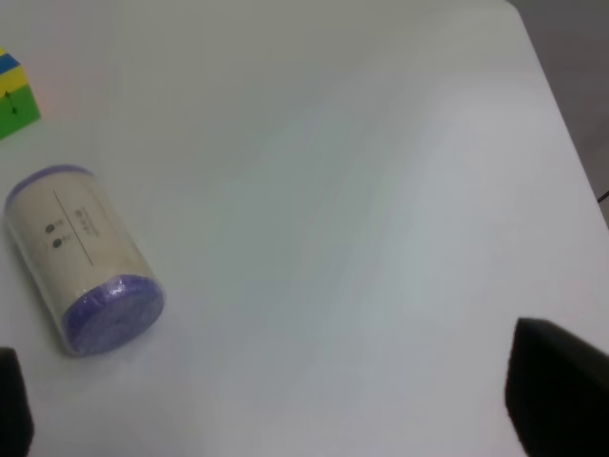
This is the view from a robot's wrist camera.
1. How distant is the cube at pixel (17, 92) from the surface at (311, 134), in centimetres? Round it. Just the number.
24
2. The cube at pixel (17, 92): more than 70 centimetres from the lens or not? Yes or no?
no
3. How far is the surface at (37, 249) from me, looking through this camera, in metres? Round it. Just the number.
0.38
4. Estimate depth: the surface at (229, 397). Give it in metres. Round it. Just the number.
0.37
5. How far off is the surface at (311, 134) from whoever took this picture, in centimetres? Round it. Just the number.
51
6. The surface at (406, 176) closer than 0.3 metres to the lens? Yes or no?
no
